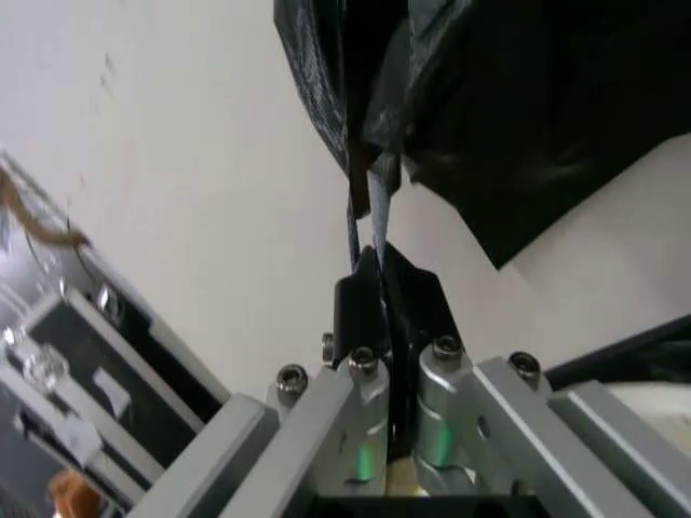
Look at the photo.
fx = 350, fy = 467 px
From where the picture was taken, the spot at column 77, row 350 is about 0.853 meters away.
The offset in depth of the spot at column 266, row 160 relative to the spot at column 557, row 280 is 0.082 meters.
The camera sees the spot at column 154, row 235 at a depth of 0.636 meters.
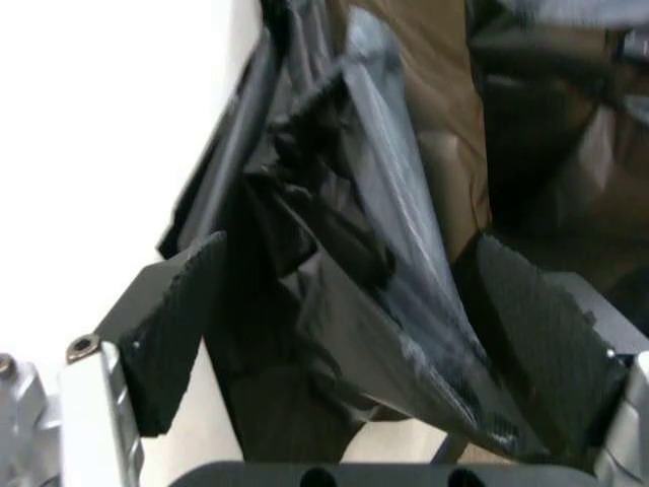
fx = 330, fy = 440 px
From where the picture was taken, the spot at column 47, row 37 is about 0.191 meters away.
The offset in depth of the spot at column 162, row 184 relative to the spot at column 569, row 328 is 0.155 meters.
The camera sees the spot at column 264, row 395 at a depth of 0.282 meters.
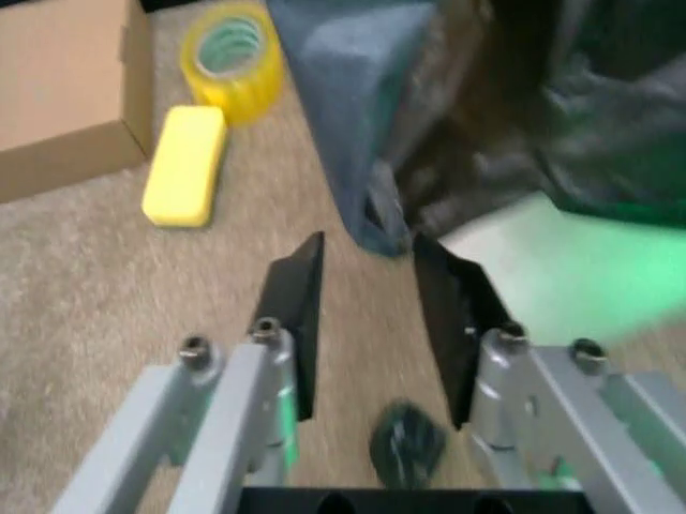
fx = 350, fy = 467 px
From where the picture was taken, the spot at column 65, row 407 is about 0.324 meters away.
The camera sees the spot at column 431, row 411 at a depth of 0.317 meters.
